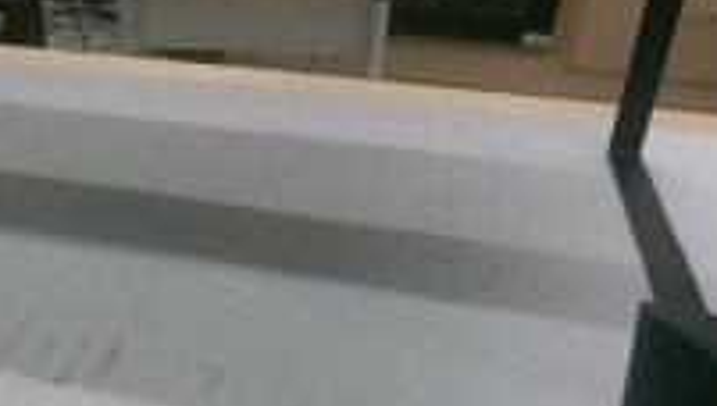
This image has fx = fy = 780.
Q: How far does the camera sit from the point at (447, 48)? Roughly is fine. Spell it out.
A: two hundred eighty-four centimetres
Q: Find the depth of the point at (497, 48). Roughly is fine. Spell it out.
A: two hundred eighty-four centimetres
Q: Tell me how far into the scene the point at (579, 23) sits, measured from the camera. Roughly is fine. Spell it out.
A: two hundred seventy-six centimetres
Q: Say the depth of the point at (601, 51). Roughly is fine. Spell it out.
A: two hundred seventy-nine centimetres
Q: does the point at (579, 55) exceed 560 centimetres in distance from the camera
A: no
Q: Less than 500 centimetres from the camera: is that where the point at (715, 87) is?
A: yes
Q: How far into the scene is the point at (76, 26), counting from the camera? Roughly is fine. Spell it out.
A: two hundred fifty centimetres
